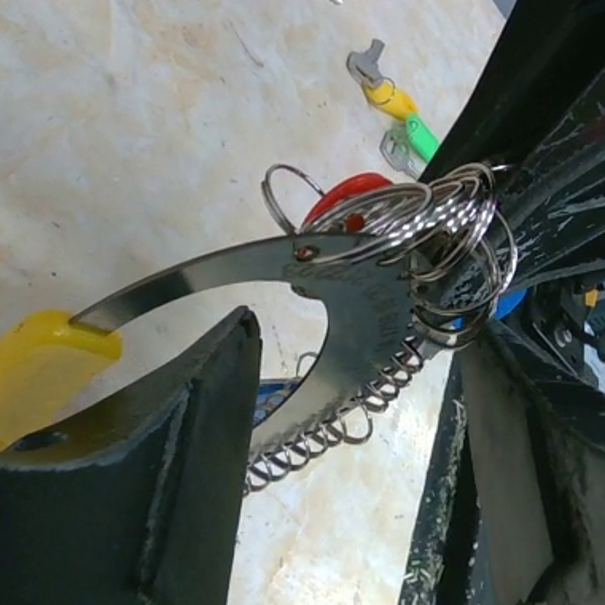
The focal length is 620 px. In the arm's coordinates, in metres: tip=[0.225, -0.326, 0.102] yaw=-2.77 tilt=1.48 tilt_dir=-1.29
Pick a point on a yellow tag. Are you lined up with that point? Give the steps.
Yellow tag: pixel (42, 362)
Going straight down, the gripper lands at: (360, 323)
Error right in the picture ≈ -0.066 m
Error up in the picture ≈ -0.027 m
Picture right, in the arm's axes = (cos(yaw), sin(yaw)) = (cos(-2.77), sin(-2.77)) = (-0.932, -0.363)
Picture up, in the arm's axes = (-sin(yaw), cos(yaw)) = (0.363, -0.932)
Move = error right × picture right + error up × picture up = -0.066 × (-0.932, -0.363) + (-0.027) × (0.363, -0.932) = (0.052, 0.049) m
New position = tip + move = (0.225, -0.326) + (0.052, 0.049) = (0.277, -0.277) m
Distance to move = √(0.052² + 0.049²) = 0.071 m
Lined up (within 0.02 m)? 0.071 ≥ 0.02, so no
